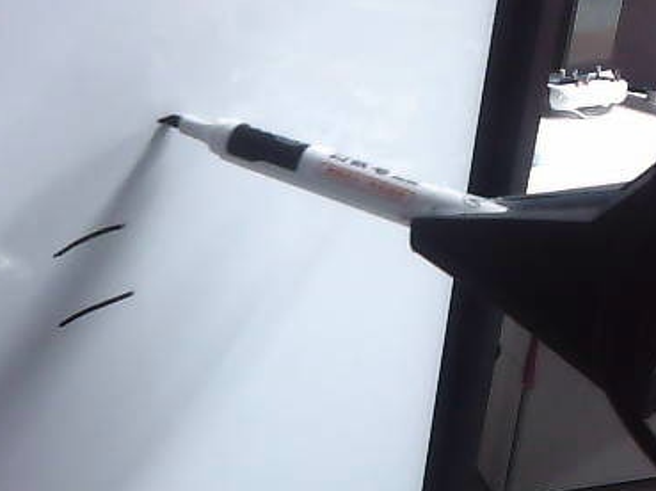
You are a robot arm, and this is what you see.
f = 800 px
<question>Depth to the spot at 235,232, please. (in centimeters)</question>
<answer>Around 33.9cm.</answer>
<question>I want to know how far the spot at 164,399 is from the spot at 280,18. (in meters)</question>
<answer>Around 0.163m.</answer>
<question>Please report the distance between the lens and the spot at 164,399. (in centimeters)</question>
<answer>Maybe 34.1cm.</answer>
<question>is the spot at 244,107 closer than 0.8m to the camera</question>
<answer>Yes</answer>
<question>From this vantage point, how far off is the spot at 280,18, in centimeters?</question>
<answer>The spot at 280,18 sits about 31.8cm away.</answer>
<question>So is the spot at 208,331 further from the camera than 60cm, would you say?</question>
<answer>No</answer>
